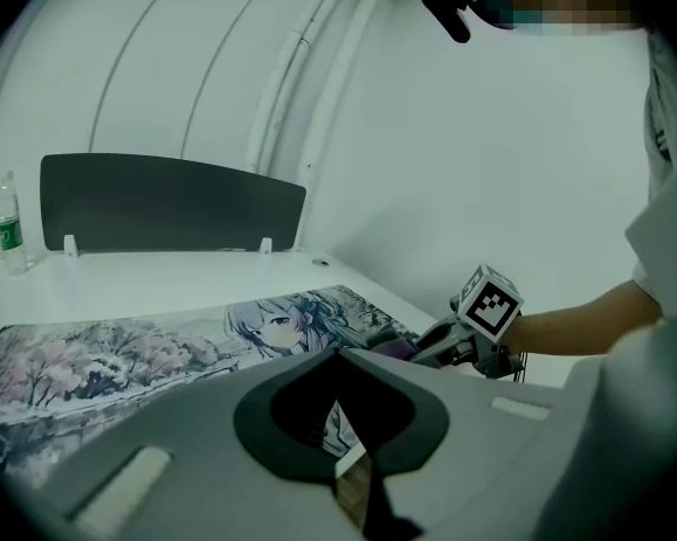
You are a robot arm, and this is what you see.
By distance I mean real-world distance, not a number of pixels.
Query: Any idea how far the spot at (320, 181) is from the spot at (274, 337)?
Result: 702 millimetres
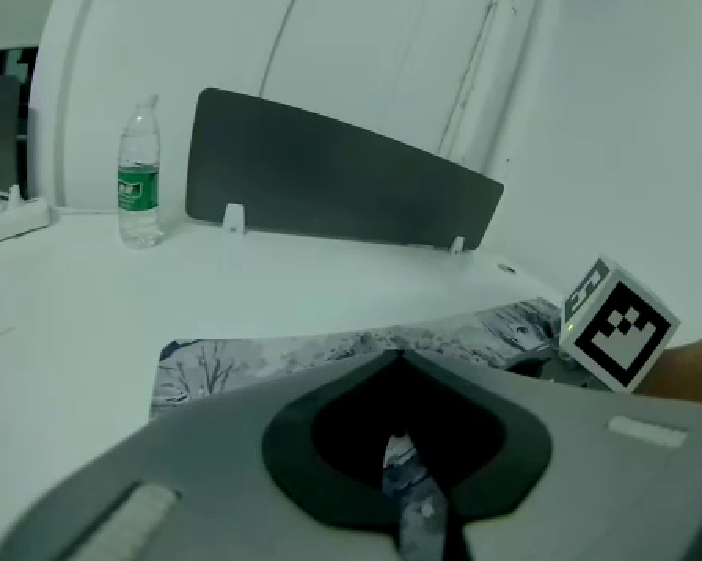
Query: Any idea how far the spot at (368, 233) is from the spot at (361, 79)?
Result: 380 millimetres
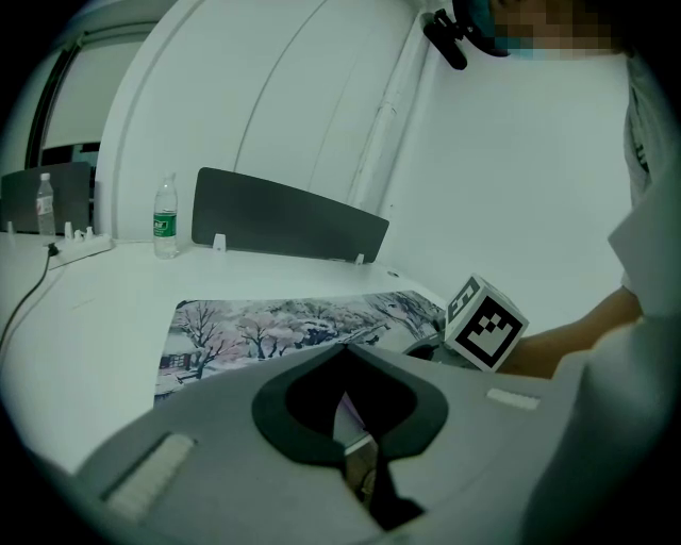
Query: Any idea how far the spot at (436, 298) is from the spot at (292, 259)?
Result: 680 millimetres
